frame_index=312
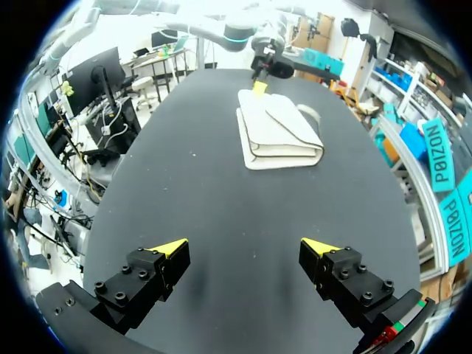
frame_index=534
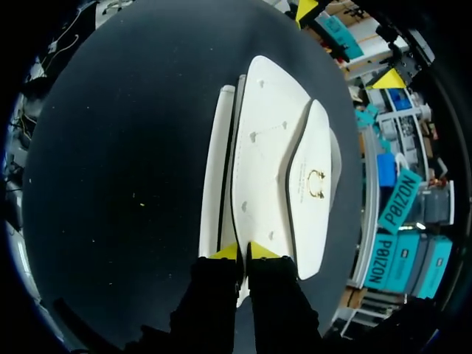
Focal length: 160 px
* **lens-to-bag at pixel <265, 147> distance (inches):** 4.4
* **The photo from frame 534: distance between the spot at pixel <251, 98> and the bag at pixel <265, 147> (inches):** 1.6
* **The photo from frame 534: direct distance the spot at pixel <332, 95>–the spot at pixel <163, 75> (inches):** 15.3
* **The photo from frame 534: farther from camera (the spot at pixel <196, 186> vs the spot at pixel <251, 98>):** spot at pixel <196, 186>
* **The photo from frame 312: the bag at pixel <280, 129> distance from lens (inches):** 9.4
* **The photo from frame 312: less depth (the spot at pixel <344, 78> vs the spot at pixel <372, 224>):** spot at pixel <372, 224>
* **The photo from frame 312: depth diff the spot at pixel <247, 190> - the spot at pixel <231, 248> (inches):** 2.0
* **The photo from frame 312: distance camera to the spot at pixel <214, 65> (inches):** 60.7
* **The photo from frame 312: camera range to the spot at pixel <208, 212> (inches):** 8.2
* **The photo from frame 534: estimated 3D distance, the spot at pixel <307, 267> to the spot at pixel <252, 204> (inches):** 4.2
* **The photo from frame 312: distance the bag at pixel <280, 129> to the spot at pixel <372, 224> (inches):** 9.7
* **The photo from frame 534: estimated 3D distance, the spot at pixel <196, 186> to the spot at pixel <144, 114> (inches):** 3.2
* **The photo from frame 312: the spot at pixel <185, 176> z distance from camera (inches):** 9.4
